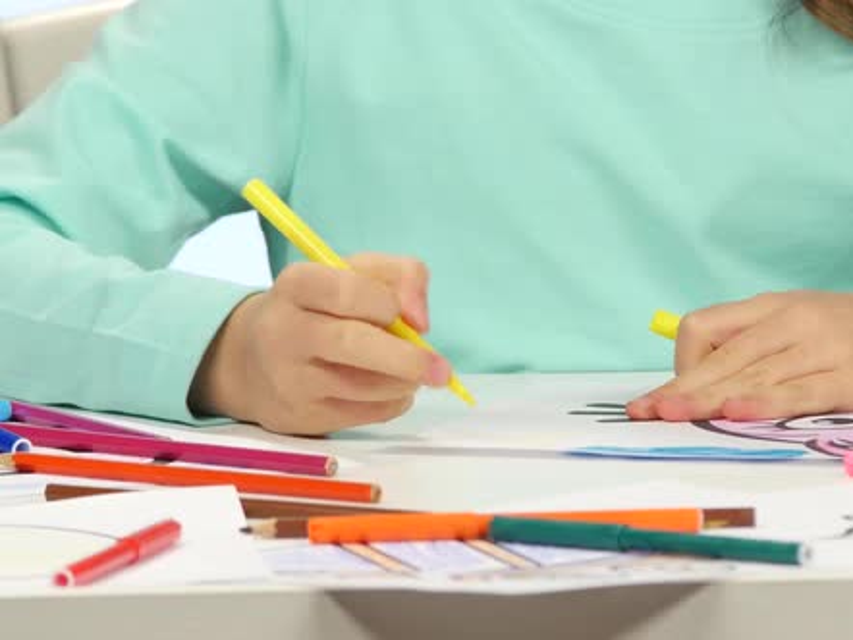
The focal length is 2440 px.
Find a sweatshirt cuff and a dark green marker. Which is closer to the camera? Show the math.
Sweatshirt cuff: at (182, 347), depth ≈ 108.8 cm
Dark green marker: at (645, 540), depth ≈ 77.4 cm
Comparison: 77.4 < 108.8
Closer to the camera: dark green marker
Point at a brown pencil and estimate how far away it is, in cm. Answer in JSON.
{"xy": [246, 504], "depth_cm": 85.0}
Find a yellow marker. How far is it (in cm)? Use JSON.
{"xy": [327, 259], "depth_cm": 100.4}
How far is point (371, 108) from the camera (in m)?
1.329
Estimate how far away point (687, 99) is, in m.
1.343
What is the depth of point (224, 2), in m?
1.341
